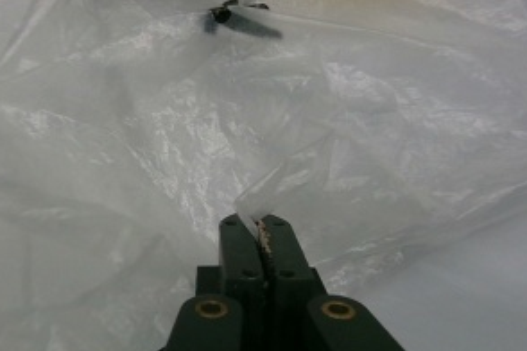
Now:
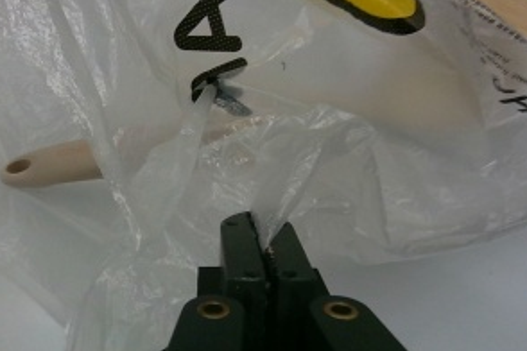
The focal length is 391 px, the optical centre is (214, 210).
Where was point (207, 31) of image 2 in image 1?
out of view
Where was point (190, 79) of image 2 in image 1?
out of view
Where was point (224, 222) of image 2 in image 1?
moved
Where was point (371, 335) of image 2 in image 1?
on the gripper
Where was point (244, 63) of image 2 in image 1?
out of view
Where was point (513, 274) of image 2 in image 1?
out of view
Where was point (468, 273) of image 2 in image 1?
out of view
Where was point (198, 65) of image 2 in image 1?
out of view
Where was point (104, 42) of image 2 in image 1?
out of view
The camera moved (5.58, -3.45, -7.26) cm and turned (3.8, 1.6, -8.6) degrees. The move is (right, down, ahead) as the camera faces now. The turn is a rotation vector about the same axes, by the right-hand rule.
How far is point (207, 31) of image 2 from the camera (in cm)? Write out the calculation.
Same point in image 1: out of view, so can't triangulate
Depth by eye ≈ 17.2 cm
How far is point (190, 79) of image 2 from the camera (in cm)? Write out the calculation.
Same point in image 1: out of view, so can't triangulate
Depth by eye ≈ 16.8 cm
